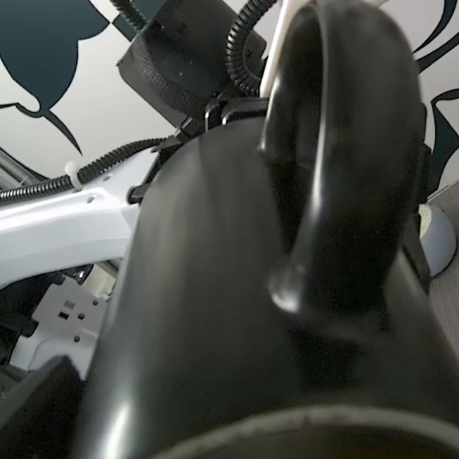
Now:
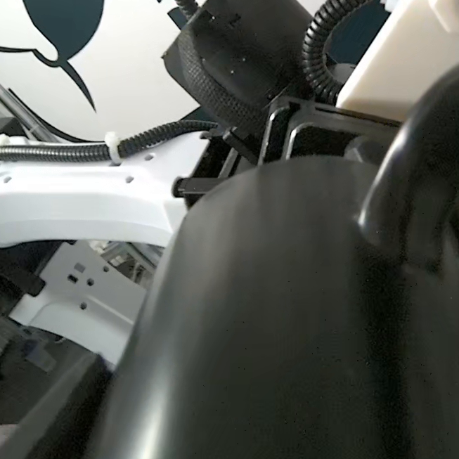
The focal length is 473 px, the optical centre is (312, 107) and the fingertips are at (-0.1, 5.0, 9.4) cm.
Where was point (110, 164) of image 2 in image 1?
[72, 191]
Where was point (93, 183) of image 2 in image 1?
[58, 210]
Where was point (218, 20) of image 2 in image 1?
[166, 28]
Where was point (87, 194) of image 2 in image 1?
[55, 221]
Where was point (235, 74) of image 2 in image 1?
[184, 75]
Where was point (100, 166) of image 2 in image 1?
[64, 194]
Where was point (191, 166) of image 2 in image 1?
[143, 175]
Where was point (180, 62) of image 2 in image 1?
[135, 65]
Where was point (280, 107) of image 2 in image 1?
[212, 106]
